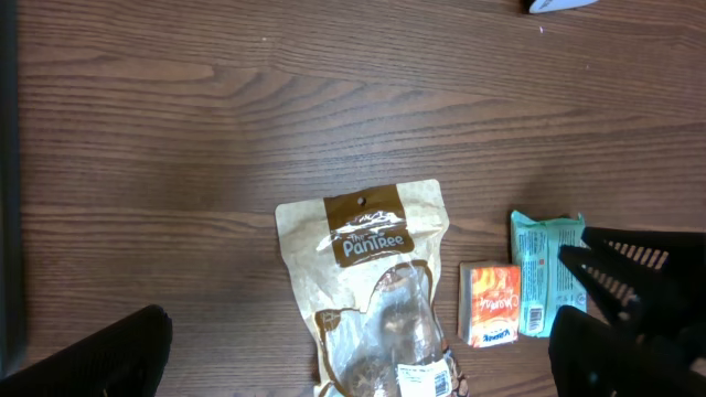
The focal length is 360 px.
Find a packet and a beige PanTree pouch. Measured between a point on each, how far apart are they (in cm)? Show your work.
Packet: pixel (489, 280), depth ≈ 33.1 cm
Beige PanTree pouch: pixel (359, 237), depth ≈ 30.7 cm
Gap in the image plane ≈ 12.8 cm
Depth gap = 33.1 − 30.7 = 2.4 cm
Straight-line distance = √(gap in the image plane² + depth gap²) = √(12.8² + 2.4²) = 13.0 cm
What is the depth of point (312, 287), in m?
0.31
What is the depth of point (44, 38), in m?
0.28
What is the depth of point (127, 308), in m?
0.30
